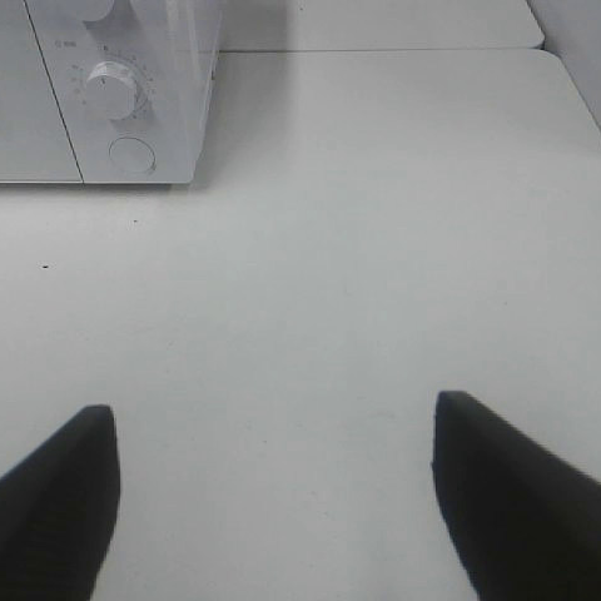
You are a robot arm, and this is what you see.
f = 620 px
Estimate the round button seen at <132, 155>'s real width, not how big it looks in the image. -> 3.4 centimeters
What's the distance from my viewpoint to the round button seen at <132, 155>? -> 49.3 centimeters
